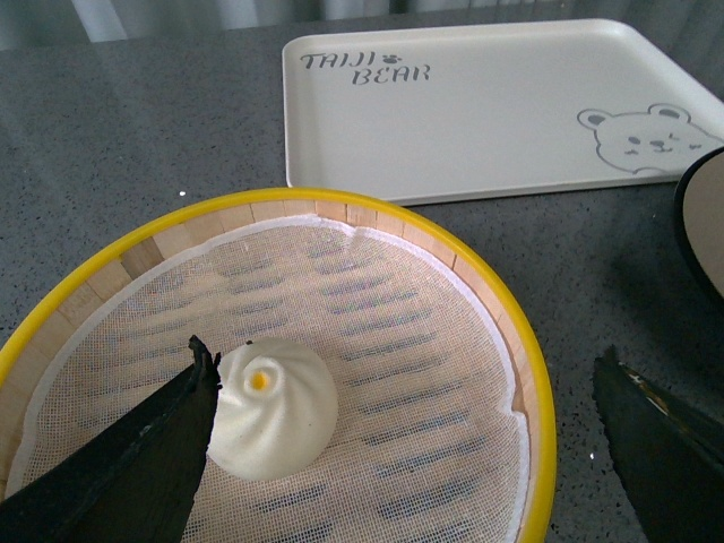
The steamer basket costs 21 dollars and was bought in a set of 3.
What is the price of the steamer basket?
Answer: The steamer basket costs 21 dollars.
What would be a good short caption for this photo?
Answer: A lone bun in a yellow-rimmed steamer
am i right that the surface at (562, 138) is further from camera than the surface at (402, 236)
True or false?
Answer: true
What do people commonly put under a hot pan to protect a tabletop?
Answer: A trivet
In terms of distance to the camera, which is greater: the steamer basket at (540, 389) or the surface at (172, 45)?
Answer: From the camera's viewpoint, the farther of the steamer basket at (540, 389) and the surface at (172, 45) is the surface at (172, 45).
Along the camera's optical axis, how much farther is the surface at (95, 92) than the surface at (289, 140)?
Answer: Along the optical axis, the surface at (95, 92) lies beyond the surface at (289, 140) by 71 mm.
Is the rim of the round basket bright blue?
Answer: No, it's yellow.
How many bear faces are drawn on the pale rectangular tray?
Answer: There is one bear face drawn on the tray.
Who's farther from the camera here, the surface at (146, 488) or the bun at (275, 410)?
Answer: Of the two, the surface at (146, 488) and the bun at (275, 410), the farther is the bun at (275, 410).
